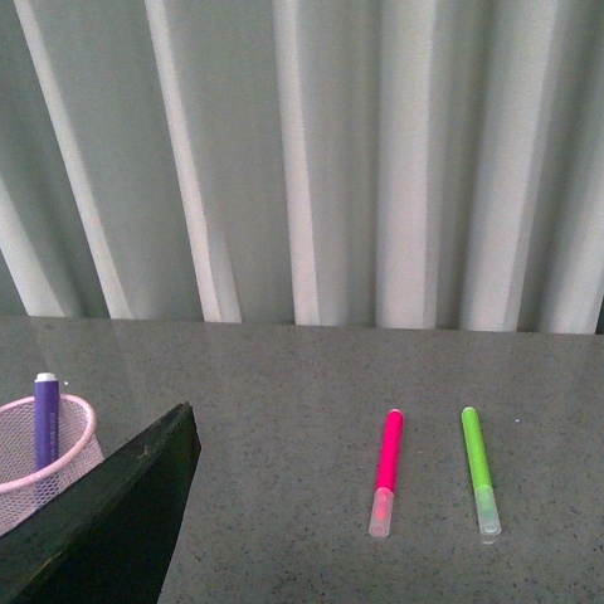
how far left right up down to get on the green marker at pixel (480, 471)
A. 98 mm to the right, 260 mm up B. 98 mm to the left, 260 mm up C. 98 mm to the left, 260 mm down D. 98 mm to the right, 260 mm down
D.
In gripper terms, how much left/right and up/down until the tool tip points at the pink pen at pixel (393, 430)?
A. 28 mm to the left, 261 mm up B. 28 mm to the left, 261 mm down C. 28 mm to the right, 261 mm down D. 28 mm to the right, 261 mm up
C.
Which side of the fingers is the purple pen at pixel (45, 386) on, and how far over?
A. 229 mm to the left B. 229 mm to the right
A.
